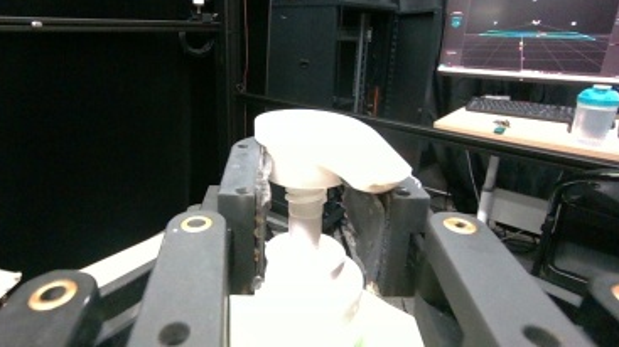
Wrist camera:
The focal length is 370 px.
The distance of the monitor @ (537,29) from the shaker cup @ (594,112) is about 49 cm.
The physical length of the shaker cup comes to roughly 16 cm.
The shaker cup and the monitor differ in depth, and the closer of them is the shaker cup.
